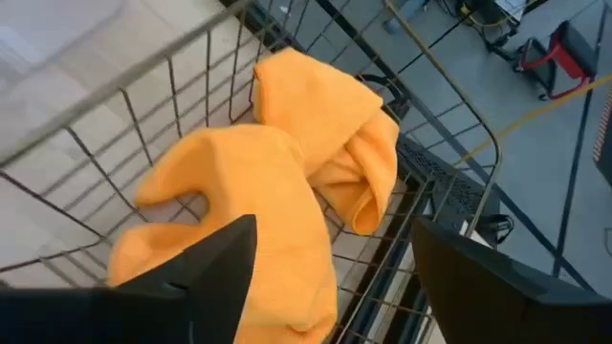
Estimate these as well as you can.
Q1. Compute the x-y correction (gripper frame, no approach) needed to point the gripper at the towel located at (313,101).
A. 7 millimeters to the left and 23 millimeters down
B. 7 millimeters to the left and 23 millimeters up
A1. B. 7 millimeters to the left and 23 millimeters up

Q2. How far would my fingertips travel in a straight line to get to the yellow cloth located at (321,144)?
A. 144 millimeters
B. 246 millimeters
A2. A. 144 millimeters

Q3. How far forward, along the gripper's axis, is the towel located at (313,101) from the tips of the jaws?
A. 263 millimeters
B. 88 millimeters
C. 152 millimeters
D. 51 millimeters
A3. C. 152 millimeters

